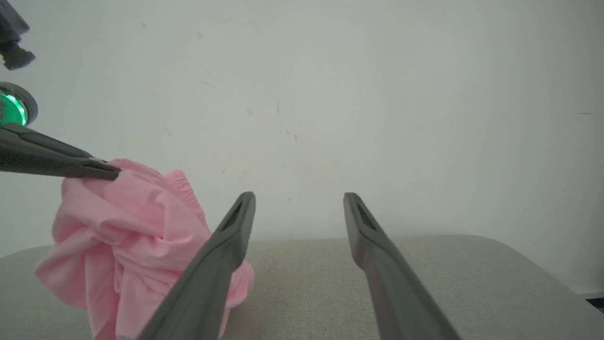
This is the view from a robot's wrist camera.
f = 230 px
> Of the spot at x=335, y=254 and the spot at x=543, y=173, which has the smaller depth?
The spot at x=335, y=254
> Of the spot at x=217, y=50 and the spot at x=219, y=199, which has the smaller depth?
The spot at x=217, y=50
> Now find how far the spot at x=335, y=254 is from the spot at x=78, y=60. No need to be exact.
66 centimetres
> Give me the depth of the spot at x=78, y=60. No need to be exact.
48 centimetres
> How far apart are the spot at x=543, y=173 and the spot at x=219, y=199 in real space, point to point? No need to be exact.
76 centimetres
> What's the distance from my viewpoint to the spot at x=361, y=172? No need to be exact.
52 centimetres
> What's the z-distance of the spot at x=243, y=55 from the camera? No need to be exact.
46 centimetres
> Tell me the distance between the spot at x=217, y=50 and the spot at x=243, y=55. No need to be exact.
5 centimetres
